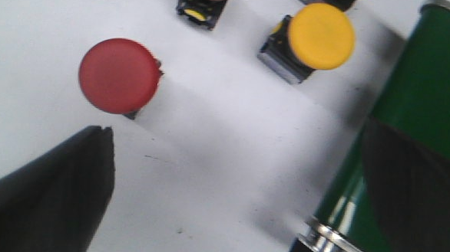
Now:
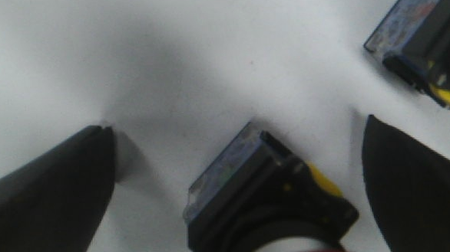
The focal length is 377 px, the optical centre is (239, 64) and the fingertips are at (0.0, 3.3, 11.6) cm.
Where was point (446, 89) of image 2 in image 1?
[186, 8]
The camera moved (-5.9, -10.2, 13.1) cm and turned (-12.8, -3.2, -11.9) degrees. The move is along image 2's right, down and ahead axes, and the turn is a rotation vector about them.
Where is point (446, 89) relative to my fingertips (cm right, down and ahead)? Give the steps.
Same point in image 1: (186, 8)
Lens distortion: small
Corrected for the turn = (186, 8) rotated by (12.8, 3.2, 11.9) degrees = (227, -90)
Parallax in x = 227 - 446 = -219 px
Pixels from centre = 227 - 239 = -12 px
Depth = (focal length * move right - pixels from centre * move ahead) / parallax = (377 * (-5.9) - (-12) * 13.1) / (-219) = (-2224.3 - (-157.2)) / (-219) = -2067.1 / (-219) = 9.4 cm
Right of the camera = (x - centre x) * depth / focal length = (446 - 239) * 9.4 / 377 = 5.2 cm
Down from the camera = (y - centre y) * depth / focal length = (89 - 64) * 9.4 / 377 = 0.6 cm
From the fingertips = (right, down, depth) - fingertips = (5.2, 0.6, 9.4) - (0.0, 3.3, 11.6) = (5.2, -2.7, -2.2) cm
Would closing now pinch that exact spot? no
